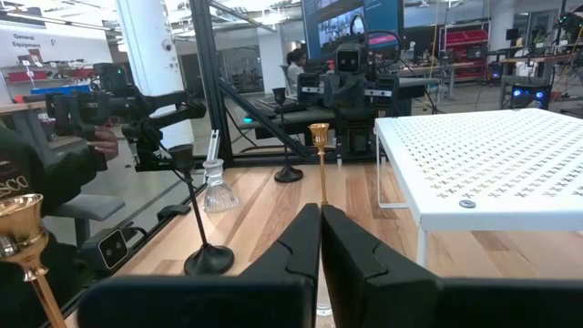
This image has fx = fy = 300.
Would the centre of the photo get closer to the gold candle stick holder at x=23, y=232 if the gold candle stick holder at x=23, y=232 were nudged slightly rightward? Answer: yes
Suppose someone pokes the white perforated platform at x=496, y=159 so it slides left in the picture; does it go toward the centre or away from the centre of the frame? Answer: toward the centre
